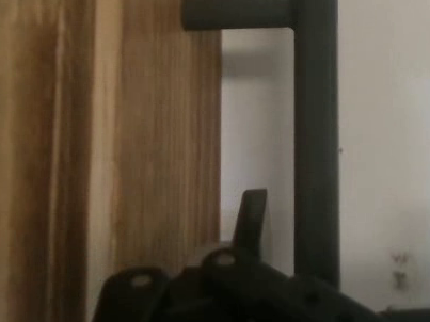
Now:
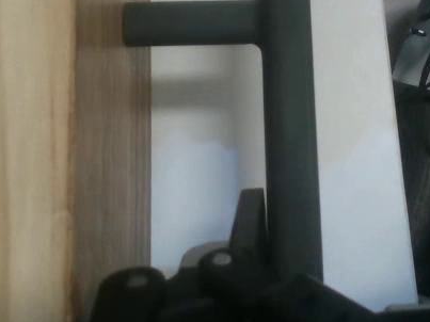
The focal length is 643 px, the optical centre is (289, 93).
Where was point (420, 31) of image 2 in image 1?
out of view
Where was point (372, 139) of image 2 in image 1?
out of view
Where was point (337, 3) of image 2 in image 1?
out of view
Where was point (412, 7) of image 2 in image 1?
out of view
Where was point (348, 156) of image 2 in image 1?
out of view
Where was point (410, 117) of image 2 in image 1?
out of view
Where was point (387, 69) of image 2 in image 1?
out of view
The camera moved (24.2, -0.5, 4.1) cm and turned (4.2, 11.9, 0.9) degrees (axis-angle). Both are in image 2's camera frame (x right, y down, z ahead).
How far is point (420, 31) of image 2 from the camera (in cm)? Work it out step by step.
Match in image 1: out of view, so can't triangulate
Depth by eye ≈ 70.4 cm
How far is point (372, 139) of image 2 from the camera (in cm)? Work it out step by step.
Match in image 1: out of view, so can't triangulate
Depth by eye ≈ 25.6 cm
